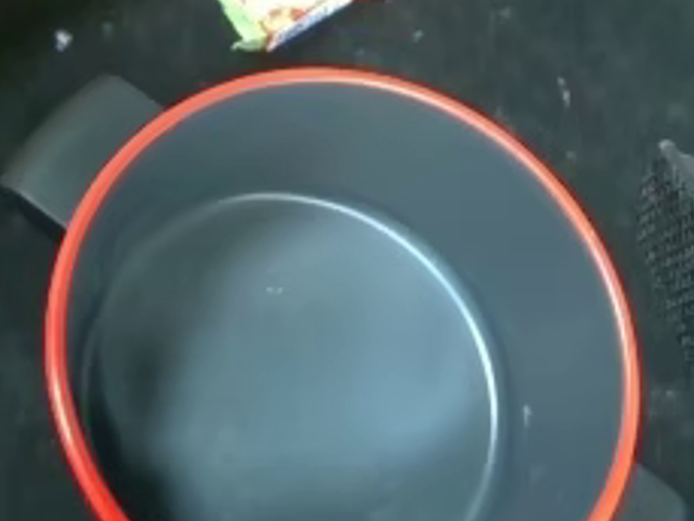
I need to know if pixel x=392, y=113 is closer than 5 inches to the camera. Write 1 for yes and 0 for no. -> 0
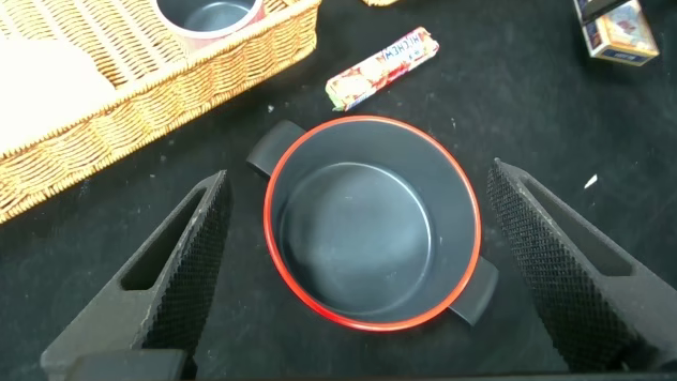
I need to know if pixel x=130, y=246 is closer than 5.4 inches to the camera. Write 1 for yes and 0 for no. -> 0
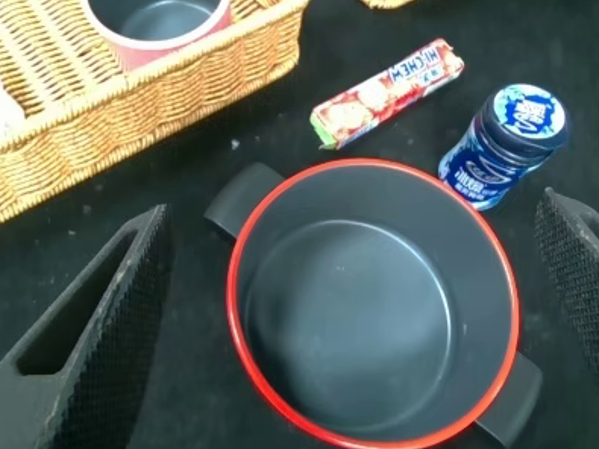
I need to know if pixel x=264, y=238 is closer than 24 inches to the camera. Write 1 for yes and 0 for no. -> 1
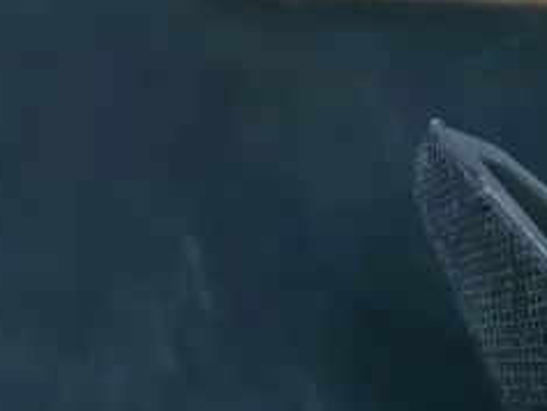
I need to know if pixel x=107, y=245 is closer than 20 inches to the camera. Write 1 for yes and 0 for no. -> 1
